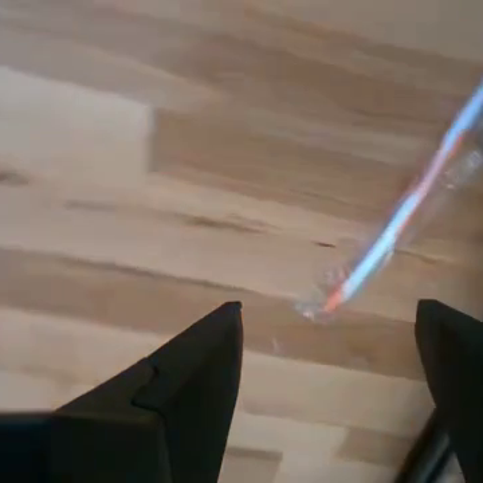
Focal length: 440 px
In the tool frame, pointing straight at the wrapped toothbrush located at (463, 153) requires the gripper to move up.
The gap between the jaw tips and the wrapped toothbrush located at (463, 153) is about 139 mm.
